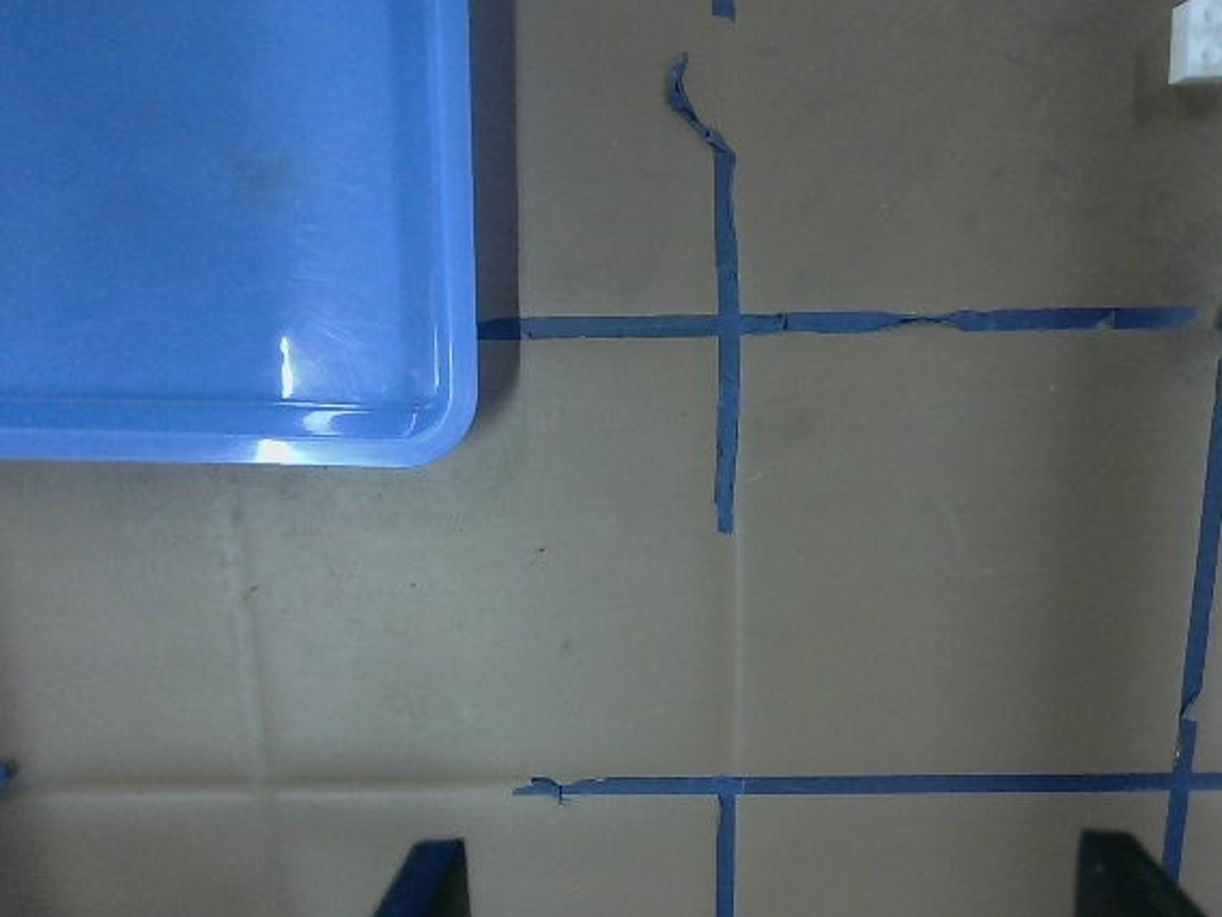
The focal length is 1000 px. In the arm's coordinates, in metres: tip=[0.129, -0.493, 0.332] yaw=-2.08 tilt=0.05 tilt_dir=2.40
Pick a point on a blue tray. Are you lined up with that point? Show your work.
Blue tray: pixel (237, 162)
Spot straight below the gripper: (726, 507)
Error right in the picture ≈ -0.221 m
Error up in the picture ≈ 0.166 m
Picture right, in the arm's axes = (cos(yaw), sin(yaw)) = (cos(-2.08), sin(-2.08)) = (-0.487, -0.873)
Picture up, in the arm's axes = (-sin(yaw), cos(yaw)) = (0.873, -0.487)
Move = error right × picture right + error up × picture up = -0.221 × (-0.487, -0.873) + 0.166 × (0.873, -0.487) = (0.253, 0.112) m
New position = tip + move = (0.129, -0.493) + (0.253, 0.112) = (0.382, -0.381) m
Length of the move = √(0.253² + 0.112²) = 0.277 m
Lined up (within 0.02 m)? 0.277 ≥ 0.02, so no
